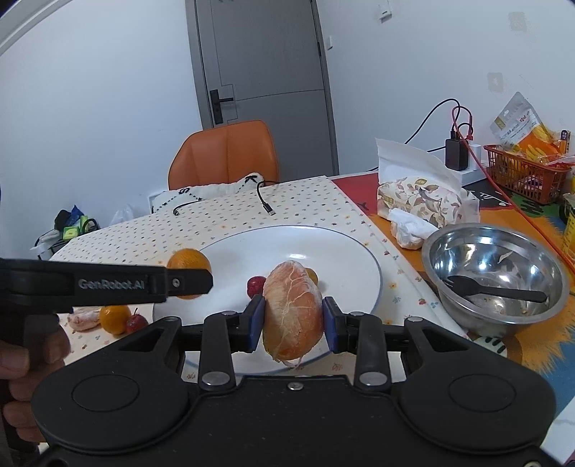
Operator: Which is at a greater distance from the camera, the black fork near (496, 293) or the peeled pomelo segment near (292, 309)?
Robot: The black fork, it's more distant.
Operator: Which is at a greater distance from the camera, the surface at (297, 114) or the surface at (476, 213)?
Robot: The surface at (297, 114), it's more distant.
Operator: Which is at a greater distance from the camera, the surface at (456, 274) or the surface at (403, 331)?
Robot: The surface at (456, 274), it's more distant.
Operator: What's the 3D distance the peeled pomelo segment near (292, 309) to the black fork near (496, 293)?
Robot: roughly 19.9 centimeters
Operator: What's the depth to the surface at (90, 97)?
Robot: About 128.5 centimeters.
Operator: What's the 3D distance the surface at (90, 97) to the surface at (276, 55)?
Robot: About 135.5 centimeters, straight-line.
